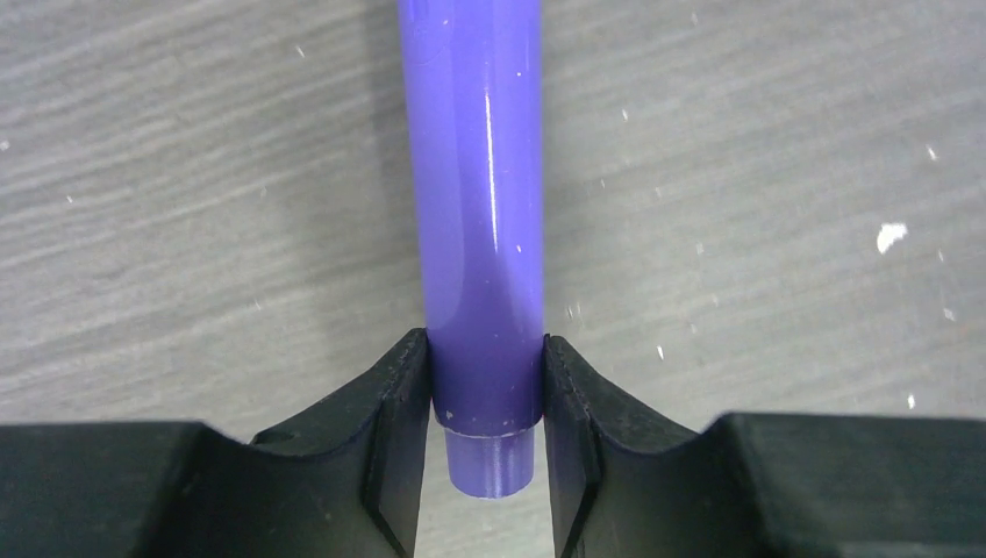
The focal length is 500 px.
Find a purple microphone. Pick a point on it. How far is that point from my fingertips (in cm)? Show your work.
Where the fingertips would meet: pixel (484, 342), depth ≈ 14.9 cm
Purple microphone: pixel (470, 40), depth ≈ 10.6 cm
Forward = object depth − fingertip depth = 10.6 − 14.9 = -4.3 cm
Right of the fingertips ≈ -0.2 cm
Down from the fingertips ≈ -6.9 cm
Straight-line distance = √(forward² + right² + down²) = √((-4.3)² + (-0.2)² + (-6.9)²) = 8.1 cm
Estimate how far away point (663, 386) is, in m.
0.173
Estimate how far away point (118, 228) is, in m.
0.153
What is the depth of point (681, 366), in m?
0.171
